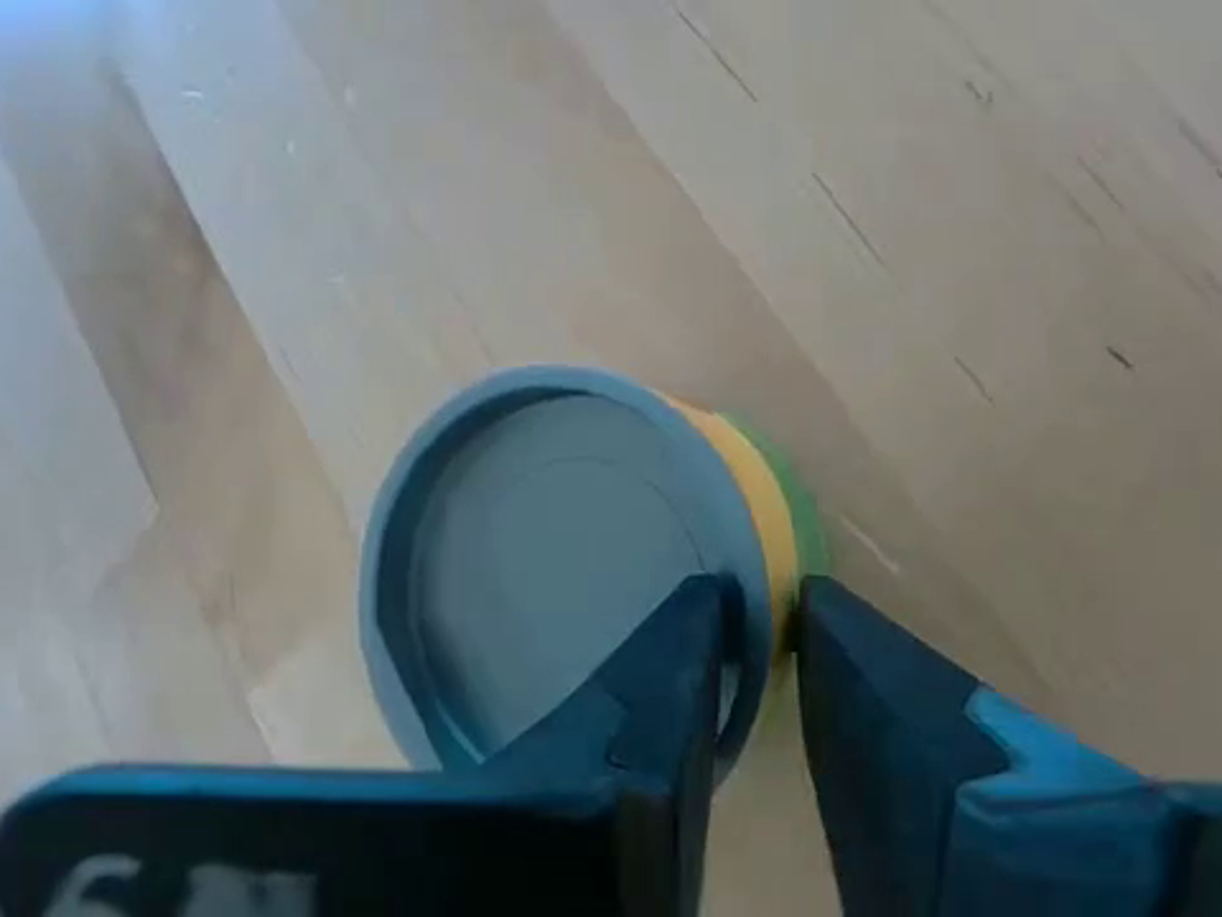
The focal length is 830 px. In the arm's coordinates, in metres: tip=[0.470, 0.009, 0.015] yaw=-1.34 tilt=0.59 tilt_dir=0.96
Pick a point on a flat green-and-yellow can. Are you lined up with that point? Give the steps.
Flat green-and-yellow can: at (556, 548)
Spot straight below the gripper: (753, 611)
Error right in the image ≈ -0.027 m
Error up in the image ≈ 0.008 m
Image right, in the arm's axes = (cos(yaw), sin(yaw)) = (cos(-1.34), sin(-1.34)) = (0.229, -0.973)
Image up, in the arm's axes = (-sin(yaw), cos(yaw)) = (0.973, 0.229)
Move = error right × image right + error up × image up = -0.027 × (0.229, -0.973) + 0.008 × (0.973, 0.229) = (0.002, 0.028) m
New position = tip + move = (0.470, 0.009) + (0.002, 0.028) = (0.472, 0.037) m
Distance to move = √(0.002² + 0.028²) = 0.028 m
Lined up (within 0.02 m)? 0.028 ≥ 0.02, so no
